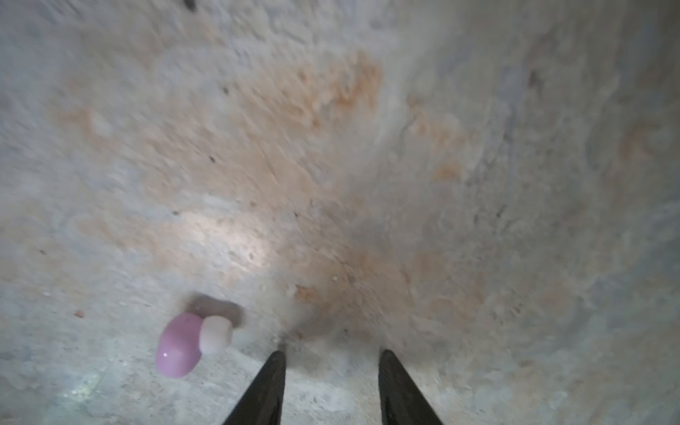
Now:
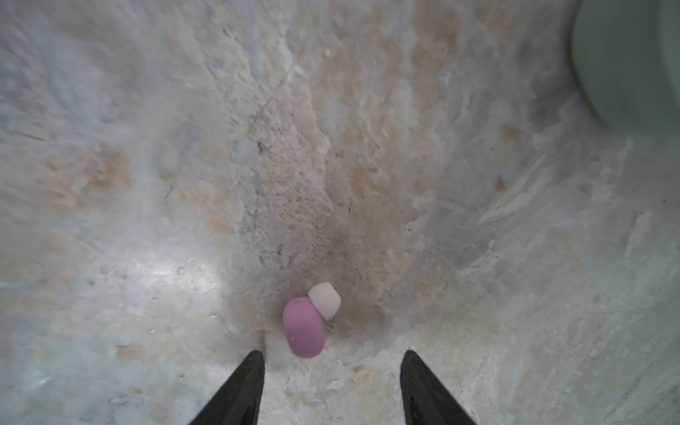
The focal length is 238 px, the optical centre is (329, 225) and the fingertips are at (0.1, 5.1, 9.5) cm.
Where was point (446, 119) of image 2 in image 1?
out of view
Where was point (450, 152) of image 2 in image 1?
out of view
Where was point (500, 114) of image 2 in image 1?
out of view
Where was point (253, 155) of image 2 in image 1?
[520, 89]
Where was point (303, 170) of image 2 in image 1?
[570, 116]
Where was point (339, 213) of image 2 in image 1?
[589, 178]
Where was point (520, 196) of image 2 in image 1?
out of view
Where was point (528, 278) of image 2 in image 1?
out of view
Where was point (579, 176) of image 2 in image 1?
out of view
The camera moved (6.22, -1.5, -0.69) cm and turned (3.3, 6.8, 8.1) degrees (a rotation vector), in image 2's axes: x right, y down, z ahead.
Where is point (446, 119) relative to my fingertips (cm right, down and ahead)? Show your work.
Match in image 1: out of view, so can't triangulate
Depth ≈ 8.2 cm
Right of the camera ≈ 4.1 cm
Down from the camera ≈ -3.4 cm
From the fingertips = (right, down, depth) − fingertips = (4.1, -3.4, 8.2) − (0.1, 5.1, 9.5) = (4.0, -8.5, -1.3) cm
Between the fingers? no
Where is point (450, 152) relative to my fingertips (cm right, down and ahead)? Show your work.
Match in image 1: out of view, so can't triangulate
Depth ≈ 8.6 cm
Right of the camera = (x − centre x) × depth ÷ focal length = (450 − 329) × 8.6 ÷ 238 = 4.4 cm
Down from the camera = (y − centre y) × depth ÷ focal length = (152 − 225) × 8.6 ÷ 238 = -2.6 cm
From the fingertips = (right, down, depth) − fingertips = (4.4, -2.6, 8.6) − (0.1, 5.1, 9.5) = (4.3, -7.7, -0.9) cm
Between the fingers? no
